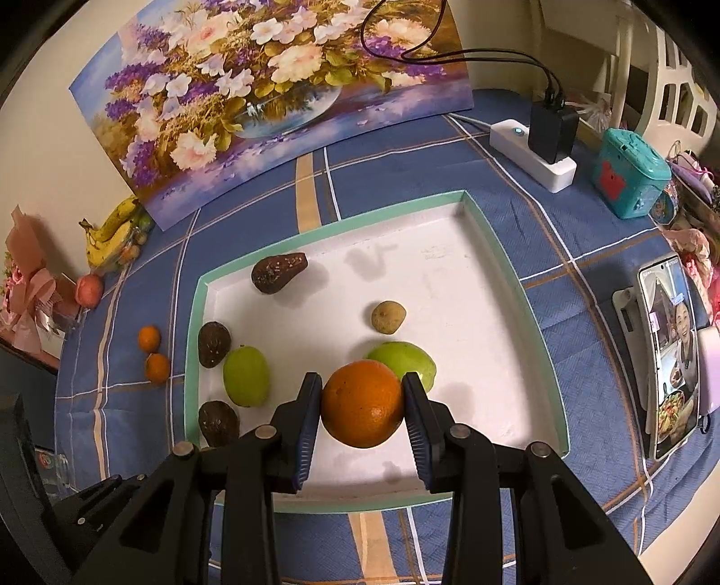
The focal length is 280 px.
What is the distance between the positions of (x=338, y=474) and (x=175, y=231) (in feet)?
1.509

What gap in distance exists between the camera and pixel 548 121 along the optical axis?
176 millimetres

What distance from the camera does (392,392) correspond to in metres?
0.103

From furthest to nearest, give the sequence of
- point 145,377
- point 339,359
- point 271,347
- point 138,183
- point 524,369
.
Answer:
1. point 138,183
2. point 145,377
3. point 271,347
4. point 339,359
5. point 524,369

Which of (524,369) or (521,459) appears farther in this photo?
(524,369)

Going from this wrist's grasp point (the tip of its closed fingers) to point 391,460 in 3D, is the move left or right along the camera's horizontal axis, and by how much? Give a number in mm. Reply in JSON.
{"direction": "right", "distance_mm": 22}

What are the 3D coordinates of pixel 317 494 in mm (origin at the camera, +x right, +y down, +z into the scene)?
(-32, 144, 178)

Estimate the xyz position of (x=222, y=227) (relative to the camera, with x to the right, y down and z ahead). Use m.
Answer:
(-0.194, -0.115, 0.346)

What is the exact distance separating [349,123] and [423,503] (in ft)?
1.469

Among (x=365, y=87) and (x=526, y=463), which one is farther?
(x=365, y=87)

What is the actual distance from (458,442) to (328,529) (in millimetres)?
168

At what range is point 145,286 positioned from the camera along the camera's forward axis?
1.173 ft

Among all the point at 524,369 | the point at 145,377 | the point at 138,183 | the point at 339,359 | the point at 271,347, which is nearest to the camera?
the point at 524,369

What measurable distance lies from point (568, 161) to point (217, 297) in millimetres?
438

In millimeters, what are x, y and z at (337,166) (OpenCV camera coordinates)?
(-28, -187, 329)

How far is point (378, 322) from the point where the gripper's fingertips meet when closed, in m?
0.081

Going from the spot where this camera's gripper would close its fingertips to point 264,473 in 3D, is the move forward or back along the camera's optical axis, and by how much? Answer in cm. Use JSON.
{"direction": "back", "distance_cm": 6.8}

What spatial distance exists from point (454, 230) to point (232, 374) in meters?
0.234

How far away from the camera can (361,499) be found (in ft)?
0.548

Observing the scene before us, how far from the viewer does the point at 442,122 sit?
1.084ft

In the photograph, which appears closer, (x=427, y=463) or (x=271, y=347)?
(x=427, y=463)

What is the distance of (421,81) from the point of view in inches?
11.63

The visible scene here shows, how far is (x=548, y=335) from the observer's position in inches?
7.15

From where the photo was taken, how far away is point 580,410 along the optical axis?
0.148 meters

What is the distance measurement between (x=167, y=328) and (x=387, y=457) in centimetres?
30.7

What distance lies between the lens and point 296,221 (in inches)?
11.65

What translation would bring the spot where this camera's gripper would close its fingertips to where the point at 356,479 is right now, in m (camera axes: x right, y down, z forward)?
(-0.003, 0.090, 0.047)
